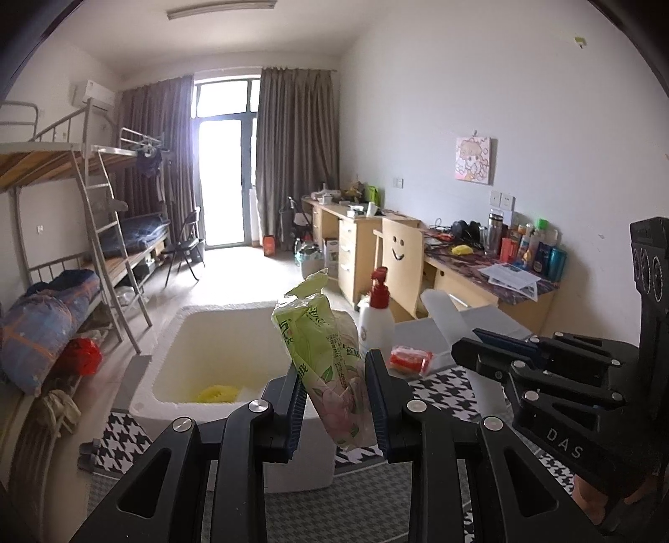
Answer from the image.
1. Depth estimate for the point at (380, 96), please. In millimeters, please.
It's 2103 mm away.
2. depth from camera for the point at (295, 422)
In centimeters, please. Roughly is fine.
Estimated at 8 cm.
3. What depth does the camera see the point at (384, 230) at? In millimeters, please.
I'd say 1348 mm.
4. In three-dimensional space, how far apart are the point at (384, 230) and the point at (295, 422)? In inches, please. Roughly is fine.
About 53 in.
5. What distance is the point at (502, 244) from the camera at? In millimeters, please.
Looks like 1072 mm.
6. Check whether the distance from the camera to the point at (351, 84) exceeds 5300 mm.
No.
